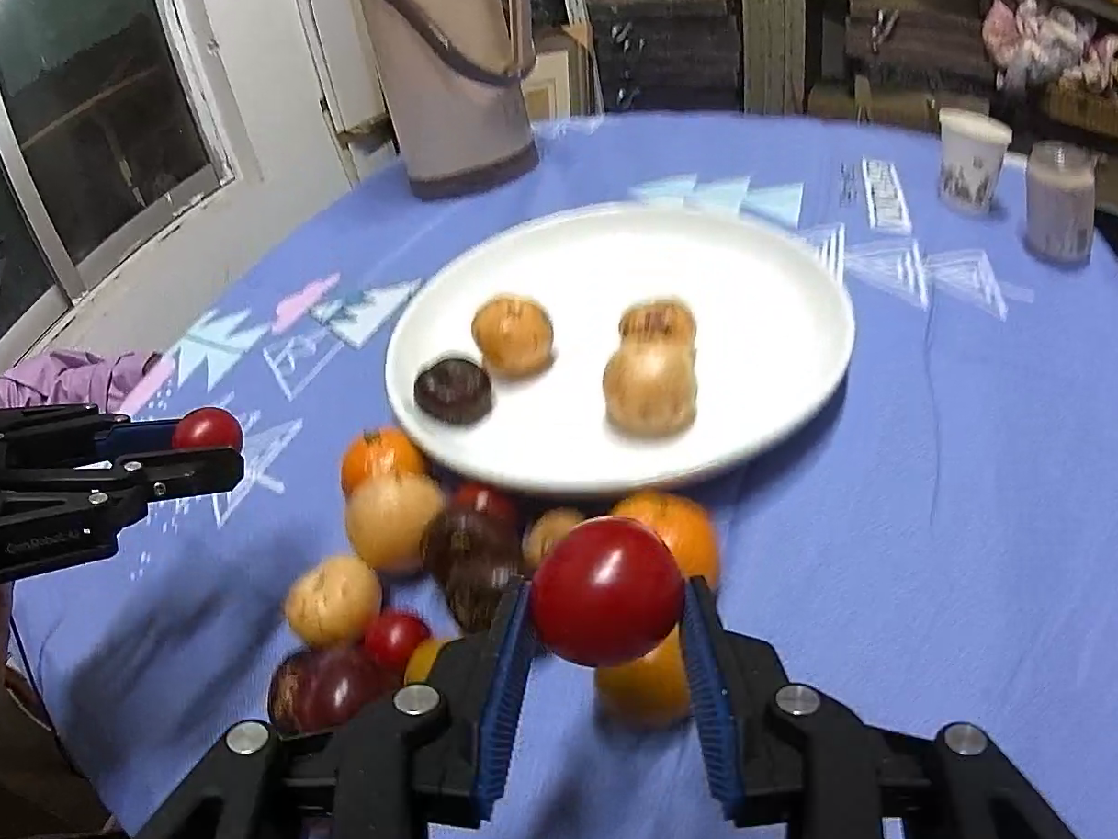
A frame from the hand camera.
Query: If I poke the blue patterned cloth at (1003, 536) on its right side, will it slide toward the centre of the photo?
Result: Yes.
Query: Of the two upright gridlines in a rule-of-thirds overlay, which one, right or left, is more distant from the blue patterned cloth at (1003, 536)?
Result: Left.
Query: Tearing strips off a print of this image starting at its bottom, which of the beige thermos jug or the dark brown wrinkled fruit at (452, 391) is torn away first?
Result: The dark brown wrinkled fruit.
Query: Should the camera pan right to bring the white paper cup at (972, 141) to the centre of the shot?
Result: Yes.
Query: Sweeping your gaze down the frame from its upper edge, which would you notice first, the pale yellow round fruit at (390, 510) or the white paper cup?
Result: The white paper cup.
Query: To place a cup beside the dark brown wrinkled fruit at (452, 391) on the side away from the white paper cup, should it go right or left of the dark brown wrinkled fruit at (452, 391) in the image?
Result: Left.
